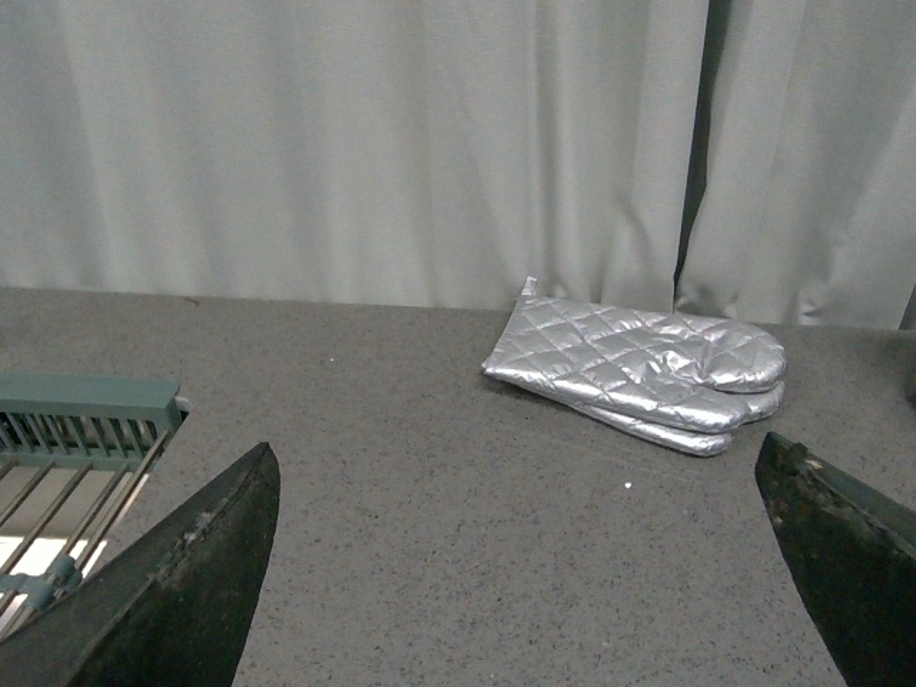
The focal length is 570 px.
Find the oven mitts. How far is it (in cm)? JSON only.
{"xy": [644, 365], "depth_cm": 50.9}
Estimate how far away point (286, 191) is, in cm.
59.5
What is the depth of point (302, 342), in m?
0.593
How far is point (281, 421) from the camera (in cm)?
49.3
